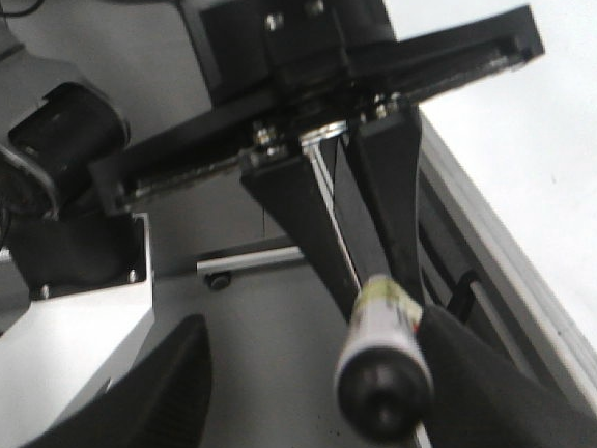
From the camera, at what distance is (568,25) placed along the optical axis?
1.286ft

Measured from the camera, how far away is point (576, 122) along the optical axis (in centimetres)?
35.5

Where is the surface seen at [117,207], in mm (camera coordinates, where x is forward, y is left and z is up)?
(180, 63, 6)

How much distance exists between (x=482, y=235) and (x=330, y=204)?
0.756 feet

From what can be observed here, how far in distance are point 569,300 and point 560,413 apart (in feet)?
0.890

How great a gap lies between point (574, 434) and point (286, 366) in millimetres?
1314

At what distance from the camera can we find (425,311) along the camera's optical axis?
0.368 feet

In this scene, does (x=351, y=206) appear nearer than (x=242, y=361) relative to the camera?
Yes

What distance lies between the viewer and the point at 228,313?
1.473 m

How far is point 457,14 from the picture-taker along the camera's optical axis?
48.3cm

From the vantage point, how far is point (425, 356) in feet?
0.345

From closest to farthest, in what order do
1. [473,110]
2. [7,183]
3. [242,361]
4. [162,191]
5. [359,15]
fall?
[359,15] < [162,191] < [7,183] < [473,110] < [242,361]

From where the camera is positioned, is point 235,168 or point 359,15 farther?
point 235,168

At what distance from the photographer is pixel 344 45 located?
14.7 cm

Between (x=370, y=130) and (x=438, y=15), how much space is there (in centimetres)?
40.3

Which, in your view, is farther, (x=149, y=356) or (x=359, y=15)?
(x=359, y=15)

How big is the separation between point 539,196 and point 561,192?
14 mm

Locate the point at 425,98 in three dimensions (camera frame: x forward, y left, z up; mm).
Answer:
(173, -44, 44)

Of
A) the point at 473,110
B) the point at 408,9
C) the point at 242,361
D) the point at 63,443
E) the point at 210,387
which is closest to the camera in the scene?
the point at 63,443

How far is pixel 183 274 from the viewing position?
1.519 meters

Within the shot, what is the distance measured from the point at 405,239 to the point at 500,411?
101 millimetres

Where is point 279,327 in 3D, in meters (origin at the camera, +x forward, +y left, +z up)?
(1.406, 0.052, -0.283)

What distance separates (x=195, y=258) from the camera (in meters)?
1.475
